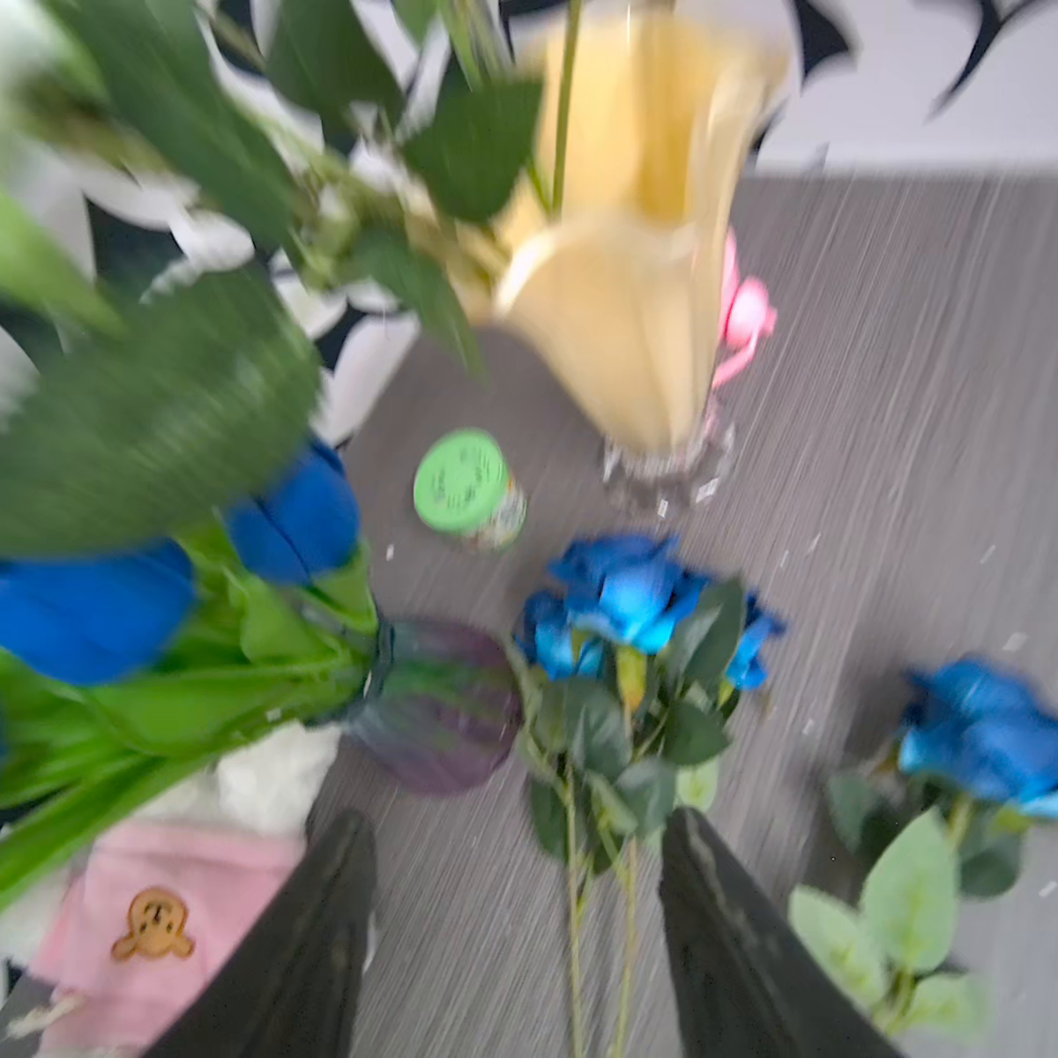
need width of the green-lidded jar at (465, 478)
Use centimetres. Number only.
6.7
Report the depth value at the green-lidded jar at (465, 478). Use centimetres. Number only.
39.9
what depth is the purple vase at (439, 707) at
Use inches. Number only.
12.0
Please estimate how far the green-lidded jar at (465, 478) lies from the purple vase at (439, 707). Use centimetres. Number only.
15.0
